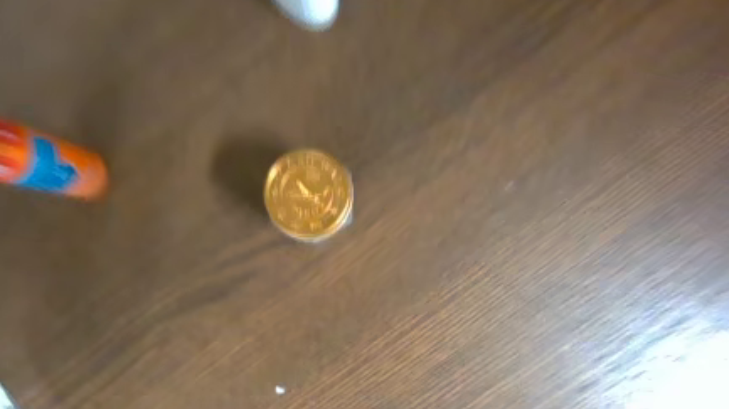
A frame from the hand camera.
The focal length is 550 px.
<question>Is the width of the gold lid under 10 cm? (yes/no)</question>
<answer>yes</answer>
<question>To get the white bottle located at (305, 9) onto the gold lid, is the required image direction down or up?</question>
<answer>down</answer>
